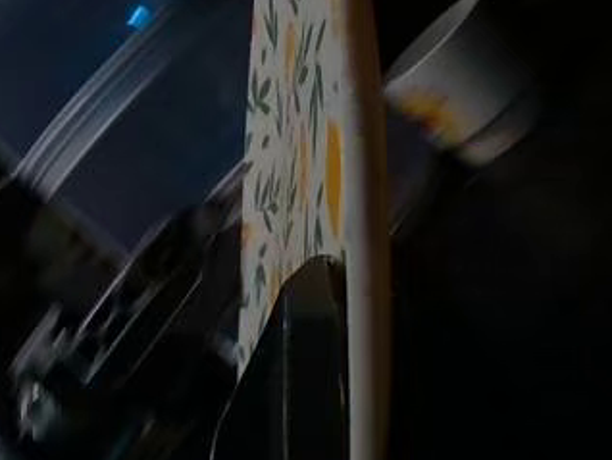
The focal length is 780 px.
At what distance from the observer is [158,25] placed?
1.592 feet

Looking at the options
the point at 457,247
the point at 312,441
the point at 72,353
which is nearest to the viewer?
the point at 312,441

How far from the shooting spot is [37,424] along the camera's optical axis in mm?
244

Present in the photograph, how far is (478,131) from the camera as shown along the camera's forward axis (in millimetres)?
470

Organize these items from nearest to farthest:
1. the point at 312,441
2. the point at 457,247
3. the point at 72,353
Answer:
the point at 312,441 < the point at 72,353 < the point at 457,247

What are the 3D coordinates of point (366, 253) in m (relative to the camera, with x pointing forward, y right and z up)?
(0.076, 0.006, -0.002)

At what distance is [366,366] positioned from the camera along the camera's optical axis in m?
0.073

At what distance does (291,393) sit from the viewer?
7.4cm

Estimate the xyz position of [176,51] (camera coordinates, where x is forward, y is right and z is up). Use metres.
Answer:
(0.488, -0.085, 0.117)

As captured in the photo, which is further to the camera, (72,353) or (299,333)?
(72,353)

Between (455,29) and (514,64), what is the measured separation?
1.69 inches

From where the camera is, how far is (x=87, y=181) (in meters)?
0.504

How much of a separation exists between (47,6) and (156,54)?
0.250 feet

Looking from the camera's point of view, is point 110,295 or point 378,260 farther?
point 110,295

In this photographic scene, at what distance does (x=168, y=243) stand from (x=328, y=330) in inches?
7.08

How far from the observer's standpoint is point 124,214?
0.515m

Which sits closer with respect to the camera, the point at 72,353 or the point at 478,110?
the point at 72,353

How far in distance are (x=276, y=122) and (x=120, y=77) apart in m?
0.345

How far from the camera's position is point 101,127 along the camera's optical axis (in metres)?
0.488

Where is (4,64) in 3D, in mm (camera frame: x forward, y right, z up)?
(482, -194, 107)

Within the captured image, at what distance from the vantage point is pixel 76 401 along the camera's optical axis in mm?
242
